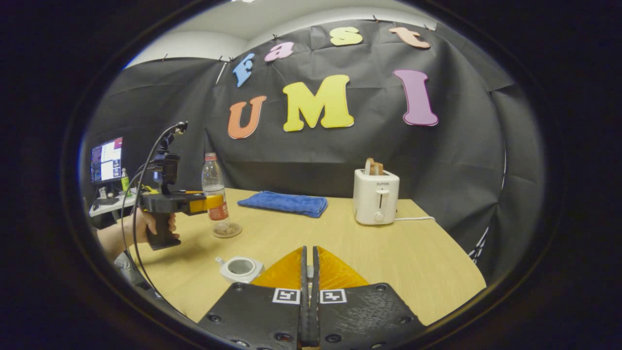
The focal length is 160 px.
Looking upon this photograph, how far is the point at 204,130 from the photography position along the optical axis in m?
0.982

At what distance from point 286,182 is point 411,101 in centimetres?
73.1

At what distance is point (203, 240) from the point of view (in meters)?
0.318

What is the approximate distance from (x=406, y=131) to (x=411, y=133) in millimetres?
24

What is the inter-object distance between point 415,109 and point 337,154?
410 mm

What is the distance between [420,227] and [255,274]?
457 millimetres

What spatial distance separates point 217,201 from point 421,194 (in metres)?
0.734

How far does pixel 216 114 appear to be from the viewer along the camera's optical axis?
0.945m

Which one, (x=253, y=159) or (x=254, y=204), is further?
(x=253, y=159)

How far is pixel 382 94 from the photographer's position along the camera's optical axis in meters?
0.506

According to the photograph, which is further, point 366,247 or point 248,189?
point 248,189

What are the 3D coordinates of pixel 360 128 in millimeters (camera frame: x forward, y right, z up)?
(592, 201, 243)

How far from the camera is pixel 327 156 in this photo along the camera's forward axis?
684 mm

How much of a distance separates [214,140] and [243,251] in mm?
1005

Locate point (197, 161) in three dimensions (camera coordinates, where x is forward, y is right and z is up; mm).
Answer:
(957, -900, 160)

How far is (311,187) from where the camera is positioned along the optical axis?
0.752 meters

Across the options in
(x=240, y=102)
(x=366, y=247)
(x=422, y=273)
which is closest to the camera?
(x=422, y=273)

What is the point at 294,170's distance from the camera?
0.761 m

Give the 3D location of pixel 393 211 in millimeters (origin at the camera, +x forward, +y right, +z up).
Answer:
(404, 243, -110)

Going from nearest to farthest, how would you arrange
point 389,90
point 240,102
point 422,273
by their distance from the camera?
point 422,273 < point 389,90 < point 240,102

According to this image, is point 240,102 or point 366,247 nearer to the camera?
point 366,247

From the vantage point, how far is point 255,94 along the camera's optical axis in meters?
0.835

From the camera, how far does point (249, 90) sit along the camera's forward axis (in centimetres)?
85.8
